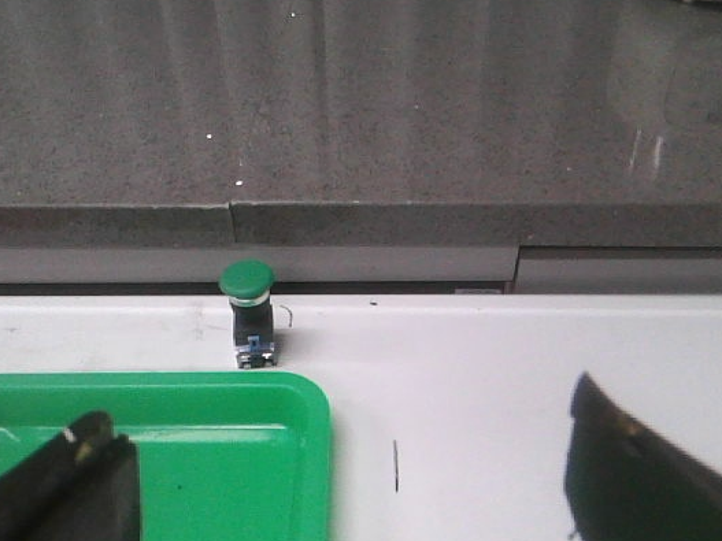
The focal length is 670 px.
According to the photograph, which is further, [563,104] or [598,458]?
[563,104]

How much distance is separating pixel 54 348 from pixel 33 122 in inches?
8.93

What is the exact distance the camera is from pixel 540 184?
52.5 centimetres

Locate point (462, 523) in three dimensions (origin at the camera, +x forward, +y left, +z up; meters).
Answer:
(0.405, -0.060, -0.150)

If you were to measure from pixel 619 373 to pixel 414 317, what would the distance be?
15.6 centimetres

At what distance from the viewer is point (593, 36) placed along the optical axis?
2.521 ft

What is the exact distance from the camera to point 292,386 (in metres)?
0.446

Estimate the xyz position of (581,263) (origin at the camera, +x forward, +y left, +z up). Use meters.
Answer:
(0.554, -0.177, 0.006)

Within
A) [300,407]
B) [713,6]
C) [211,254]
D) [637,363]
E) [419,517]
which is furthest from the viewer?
[713,6]

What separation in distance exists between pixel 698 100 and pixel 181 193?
47.3 cm

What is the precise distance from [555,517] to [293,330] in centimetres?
23.2

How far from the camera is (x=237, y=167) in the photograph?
1.800 ft

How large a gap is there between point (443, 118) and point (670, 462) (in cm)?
54.9

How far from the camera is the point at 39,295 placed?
1.882ft

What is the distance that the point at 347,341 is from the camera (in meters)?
0.524

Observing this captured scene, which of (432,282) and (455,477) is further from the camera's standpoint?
(432,282)

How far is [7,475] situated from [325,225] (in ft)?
1.426

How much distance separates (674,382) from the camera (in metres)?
0.491

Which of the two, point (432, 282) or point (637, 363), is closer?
point (637, 363)

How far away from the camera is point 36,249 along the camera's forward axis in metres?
0.545

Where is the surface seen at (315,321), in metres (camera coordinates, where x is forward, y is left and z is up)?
(0.543, 0.037, -0.041)

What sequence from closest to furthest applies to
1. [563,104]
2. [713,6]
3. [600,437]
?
1. [600,437]
2. [563,104]
3. [713,6]

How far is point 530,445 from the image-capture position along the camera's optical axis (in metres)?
0.449
